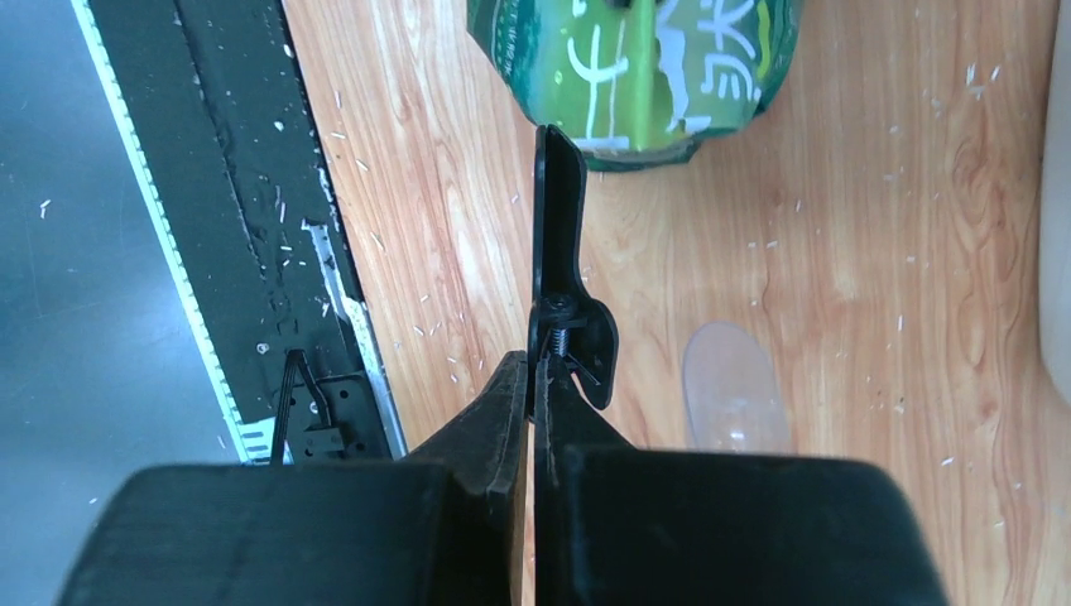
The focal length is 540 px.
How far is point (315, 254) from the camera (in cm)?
35.2
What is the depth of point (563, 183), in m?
0.131
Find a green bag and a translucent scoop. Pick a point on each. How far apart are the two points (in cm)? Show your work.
Green bag: at (667, 72), depth ≈ 16.4 cm
Translucent scoop: at (738, 422), depth ≈ 34.4 cm
Gap in the image plane ≈ 17.3 cm
Depth gap = 34.4 − 16.4 = 18.0 cm
Distance = √(gap in the image plane² + depth gap²) = √(17.3² + 18.0²) = 25.0 cm
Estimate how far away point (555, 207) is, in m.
0.133
